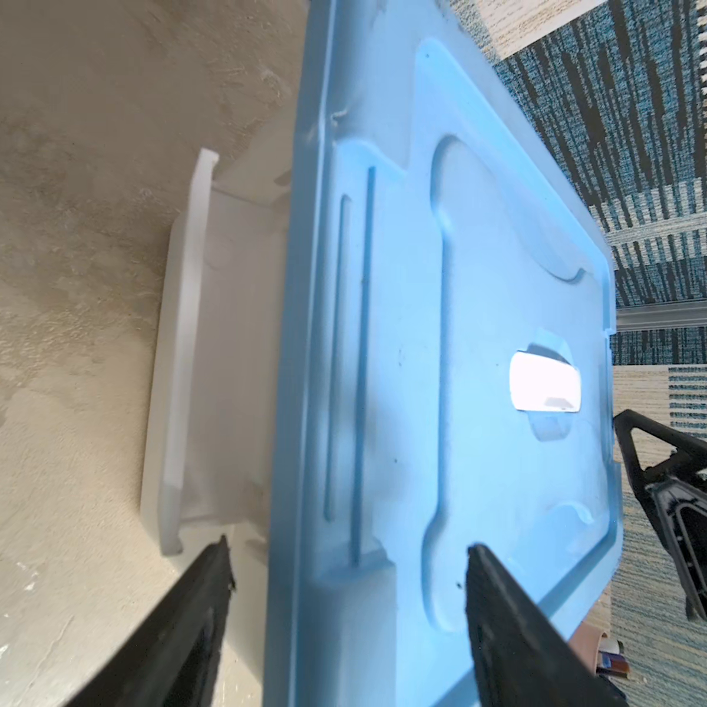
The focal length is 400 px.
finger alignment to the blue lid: 4 cm to the right; 5 cm up
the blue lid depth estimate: 14 cm
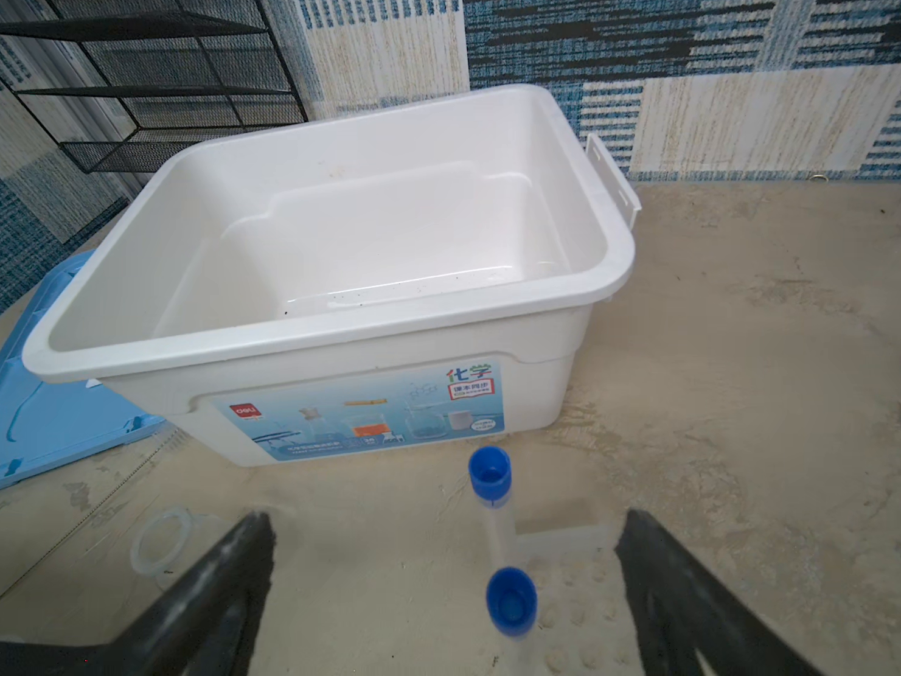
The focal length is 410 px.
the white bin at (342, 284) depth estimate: 45 cm
